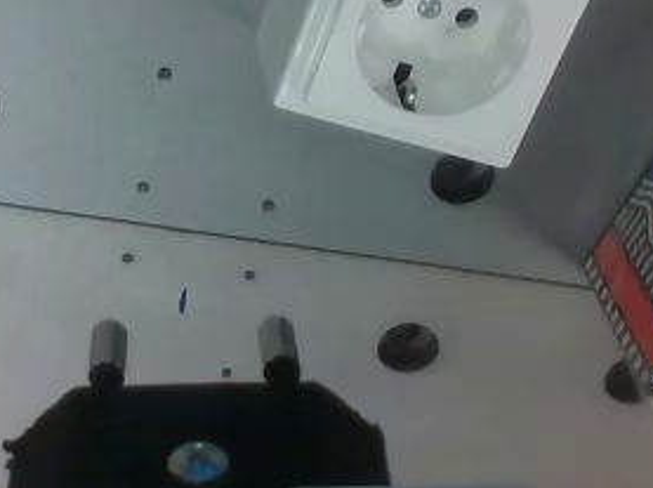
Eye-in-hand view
[request] Estimate how far from the lens pixel (444, 265) is. A rough figure will do.
[reply] 16in
[request] Please tell me the depth of pixel (477, 343) as seen from the camera. A rough figure will do.
[reply] 17in
[request] how far is pixel (444, 265) from pixel (78, 182) in real life
A rough figure will do.
[reply] 4in
[request] What's the z-distance of pixel (625, 126) from the camera? A rough figure will do.
[reply] 16in
[request] So how far is pixel (510, 359) from pixel (625, 126)? A rough figure will do.
[reply] 3in
[request] Let me know how far beyond pixel (173, 20) pixel (510, 359) sits along the viewing direction. A rough figure will do.
[reply] 3in
[request] How far away from the viewer does pixel (78, 182) sit? A rough figure will do.
[reply] 15in
[request] How far does pixel (100, 20) lie from the point of view of this shot? A rough figure will do.
[reply] 14in
